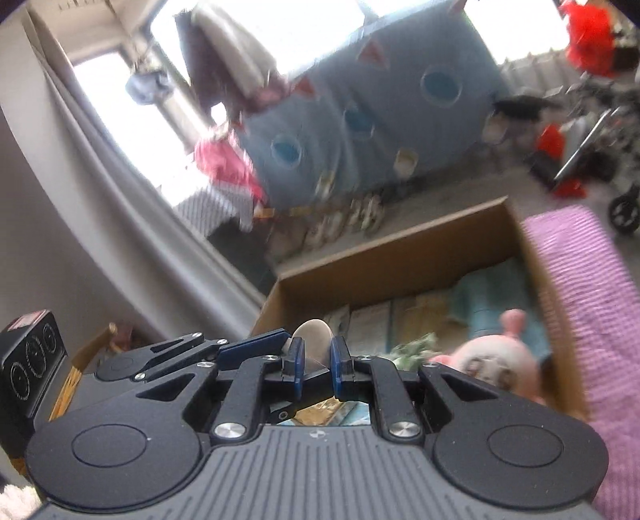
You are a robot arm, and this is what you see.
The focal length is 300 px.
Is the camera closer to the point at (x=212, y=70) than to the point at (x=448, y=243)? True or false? false
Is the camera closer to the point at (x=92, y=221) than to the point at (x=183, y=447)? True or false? false
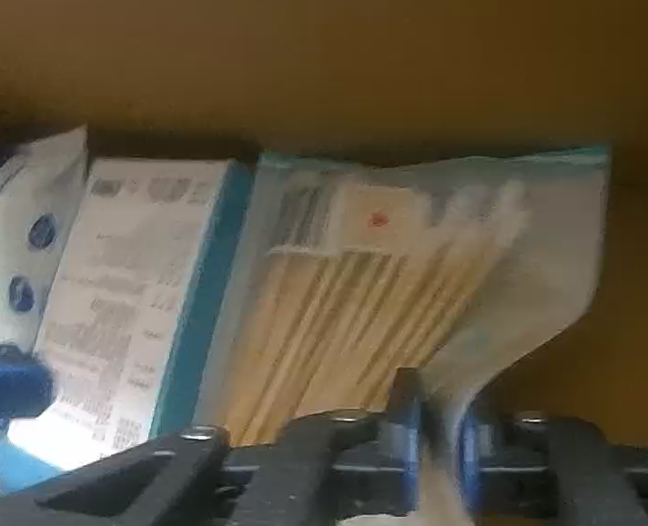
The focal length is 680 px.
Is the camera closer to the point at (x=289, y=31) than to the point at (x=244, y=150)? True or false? true
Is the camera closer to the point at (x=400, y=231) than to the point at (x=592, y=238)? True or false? false
